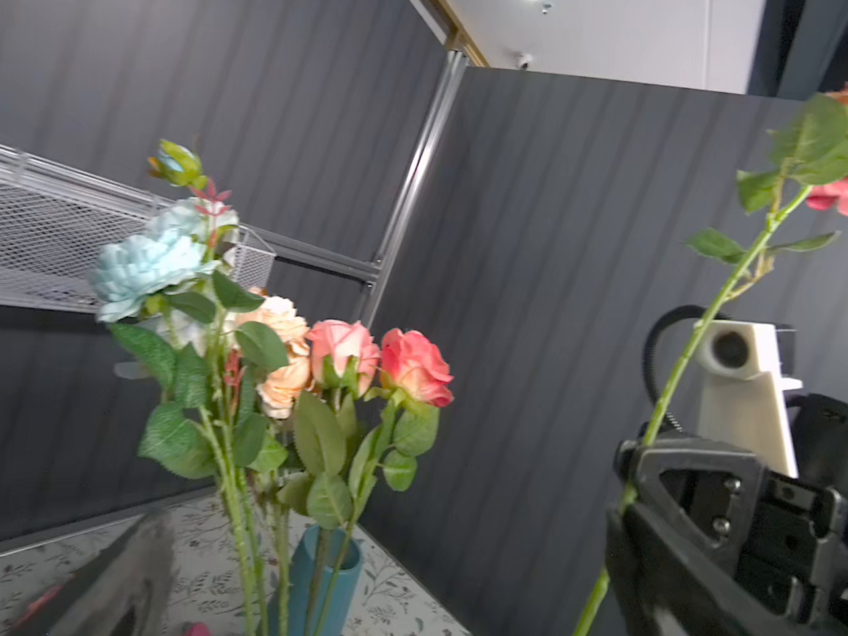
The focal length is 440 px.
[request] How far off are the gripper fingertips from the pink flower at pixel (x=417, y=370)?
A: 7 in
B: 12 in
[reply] B
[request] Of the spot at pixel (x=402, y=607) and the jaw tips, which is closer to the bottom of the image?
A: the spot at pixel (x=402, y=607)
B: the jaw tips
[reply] A
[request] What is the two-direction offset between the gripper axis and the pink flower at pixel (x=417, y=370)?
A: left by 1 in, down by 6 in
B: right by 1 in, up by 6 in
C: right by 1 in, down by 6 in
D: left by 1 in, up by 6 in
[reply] C
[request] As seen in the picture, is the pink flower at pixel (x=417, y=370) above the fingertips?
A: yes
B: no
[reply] A
